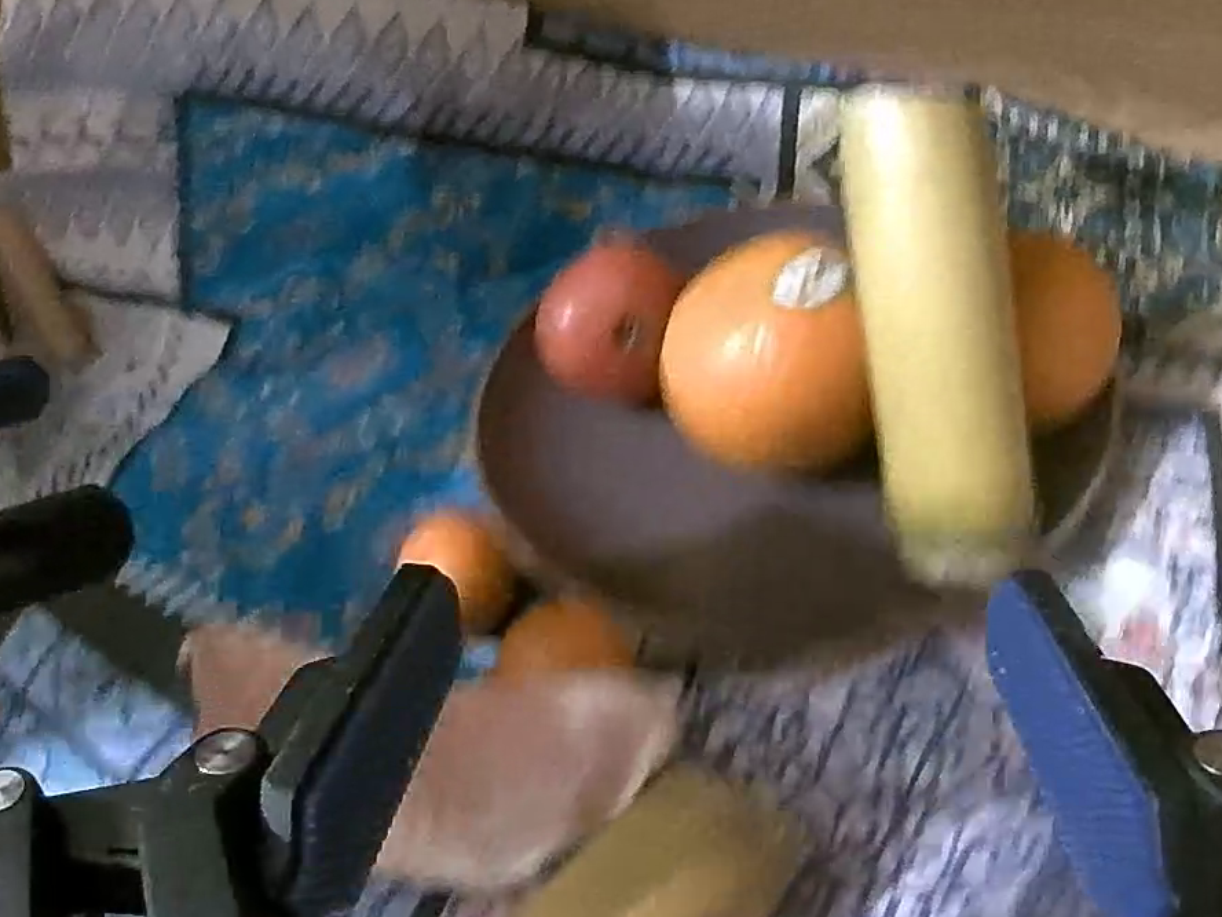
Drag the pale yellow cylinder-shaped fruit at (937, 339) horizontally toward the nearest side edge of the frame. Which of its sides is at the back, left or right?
left
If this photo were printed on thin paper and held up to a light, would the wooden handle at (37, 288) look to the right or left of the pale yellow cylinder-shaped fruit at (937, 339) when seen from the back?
right
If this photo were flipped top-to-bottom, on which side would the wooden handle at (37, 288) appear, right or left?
left
